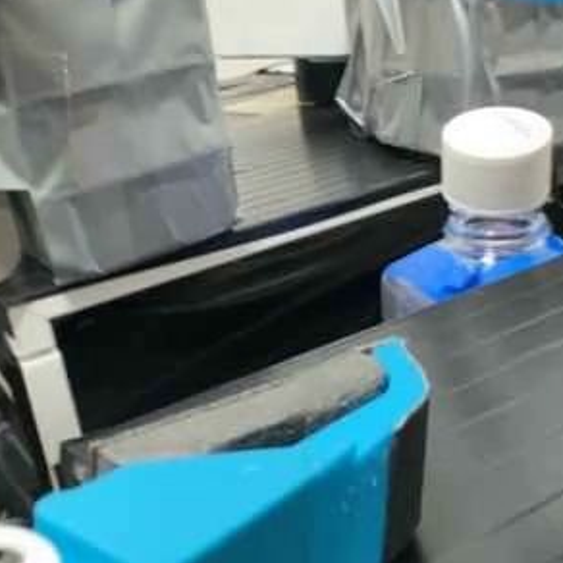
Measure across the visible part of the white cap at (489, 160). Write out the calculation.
Actual size ≈ 3.9 cm
Edges: (442, 160), (550, 160)
Size in the image = 550 - 442 = 108 px
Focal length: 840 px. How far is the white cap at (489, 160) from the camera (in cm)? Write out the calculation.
Distance from the camera = focal length * actual size / size in the image = 840 * 3.9 / 108 = 30.3 cm
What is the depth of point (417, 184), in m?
0.42
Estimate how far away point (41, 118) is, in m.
0.31
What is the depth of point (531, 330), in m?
0.24
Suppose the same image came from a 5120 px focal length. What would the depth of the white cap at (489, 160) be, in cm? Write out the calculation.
Distance from the camera = focal length * actual size / size in the image = 5120 * 3.9 / 108 = 184.9 cm
